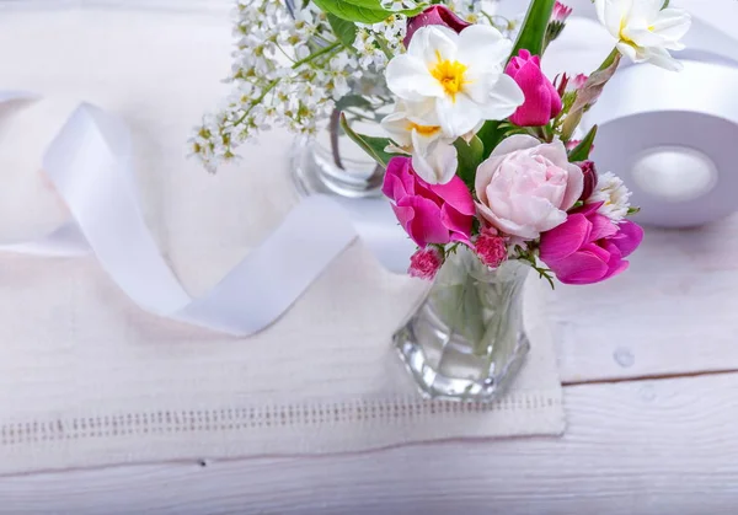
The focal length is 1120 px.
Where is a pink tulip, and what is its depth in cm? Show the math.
Position in the image: (589, 247)
Endpoints: (541, 257), (642, 235)
Size in the image = sqrt((642 - 541)^2 + (257 - 235)^2) = 103 px
Physical size: about 6.2 cm
Depth = focal length * physical size / size in the image = 1120 * 6.2 / 103 = 67.4 cm
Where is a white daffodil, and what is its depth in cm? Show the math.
Position in the image: (456, 76)
Endpoints: (391, 60), (524, 96)
Size in the image = sqrt((524 - 391)^2 + (96 - 60)^2) = 138 px
Physical size: about 7.4 cm
Depth = focal length * physical size / size in the image = 1120 * 7.4 / 138 = 60.1 cm
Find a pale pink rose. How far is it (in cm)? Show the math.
Position in the image: (528, 186)
Endpoints: (477, 208), (577, 166)
Size in the image = sqrt((577 - 477)^2 + (208 - 166)^2) = 108 px
Physical size: about 6.2 cm
Depth = focal length * physical size / size in the image = 1120 * 6.2 / 108 = 64.3 cm
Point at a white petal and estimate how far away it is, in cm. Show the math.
Position in the image: (484, 47)
Endpoints: (459, 43), (509, 51)
Size in the image = sqrt((509 - 459)^2 + (51 - 43)^2) = 51 px
Physical size: about 2.8 cm
Depth = focal length * physical size / size in the image = 1120 * 2.8 / 51 = 61.5 cm
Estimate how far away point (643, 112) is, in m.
0.946
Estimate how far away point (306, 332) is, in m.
0.991
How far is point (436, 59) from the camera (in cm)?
61.0
